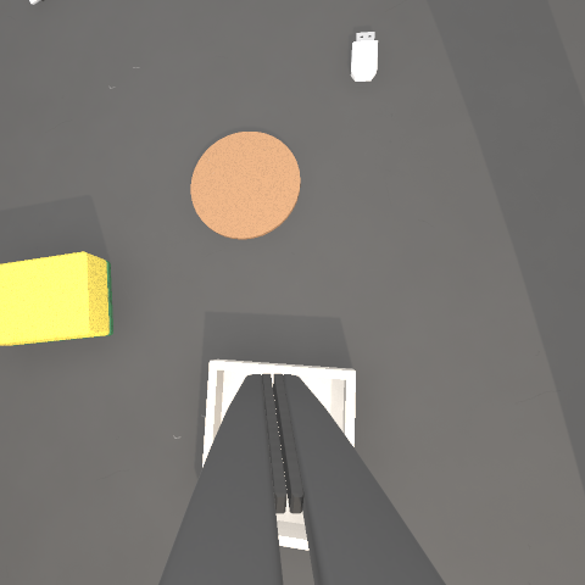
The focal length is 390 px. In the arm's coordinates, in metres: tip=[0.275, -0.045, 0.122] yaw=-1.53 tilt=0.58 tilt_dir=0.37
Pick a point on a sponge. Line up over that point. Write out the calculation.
Sponge: at (44, 300)
Where the gripper would land: (302, 356)
Error right in the image: about -0.198 m
Error up in the image: about 0.041 m
Image right, in the arm's axes = (cos(yaw), sin(yaw)) = (cos(-1.53), sin(-1.53)) = (0.041, -0.999)
Image up, in the arm's axes = (-sin(yaw), cos(yaw)) = (0.999, 0.041)
Move = error right * image right + error up * image up = -0.198 * (0.041, -0.999) + 0.041 * (0.999, 0.041) = (0.033, 0.199) m
New position = tip + move = (0.275, -0.045) + (0.033, 0.199) = (0.308, 0.154) m
Distance to move = sqrt(0.033^2 + 0.199^2) = 0.202 m
Lined up before the move (within 0.02 m)? 0.202 >= 0.02, so no
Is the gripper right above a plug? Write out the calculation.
Plug: at (365, 57)
Where the gripper would land: (302, 356)
Error right in the image: about 0.052 m
Error up in the image: about 0.237 m
Image right, in the arm's axes = (cos(yaw), sin(yaw)) = (cos(-1.53), sin(-1.53)) = (0.041, -0.999)
Image up, in the arm's axes = (-sin(yaw), cos(yaw)) = (0.999, 0.041)
Move = error right * image right + error up * image up = 0.052 * (0.041, -0.999) + 0.237 * (0.999, 0.041) = (0.239, -0.042) m
New position = tip + move = (0.275, -0.045) + (0.239, -0.042) = (0.514, -0.087) m
Distance to move = sqrt(0.239^2 + (-0.042)^2) = 0.243 m
Lined up (within 0.02 m)? 0.243 >= 0.02, so no
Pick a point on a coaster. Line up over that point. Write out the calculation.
Coaster: at (245, 185)
Where the gripper would land: (302, 356)
Error right in the image: about -0.045 m
Error up in the image: about 0.138 m
Image right, in the arm's axes = (cos(yaw), sin(yaw)) = (cos(-1.53), sin(-1.53)) = (0.041, -0.999)
Image up, in the arm's axes = (-sin(yaw), cos(yaw)) = (0.999, 0.041)
Move = error right * image right + error up * image up = -0.045 * (0.041, -0.999) + 0.138 * (0.999, 0.041) = (0.136, 0.051) m
New position = tip + move = (0.275, -0.045) + (0.136, 0.051) = (0.411, 0.006) m
Distance to move = sqrt(0.136^2 + 0.051^2) = 0.145 m
Lined up before the move (within 0.02 m)? 0.145 >= 0.02, so no
